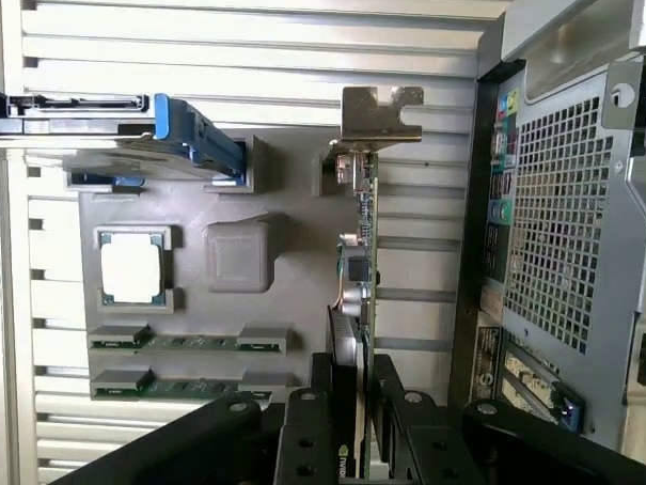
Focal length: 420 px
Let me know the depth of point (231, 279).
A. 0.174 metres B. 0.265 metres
A
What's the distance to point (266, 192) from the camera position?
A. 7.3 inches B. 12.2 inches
B
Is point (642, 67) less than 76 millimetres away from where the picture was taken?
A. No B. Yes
A
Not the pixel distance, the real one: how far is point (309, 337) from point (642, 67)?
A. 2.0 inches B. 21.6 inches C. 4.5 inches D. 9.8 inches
D
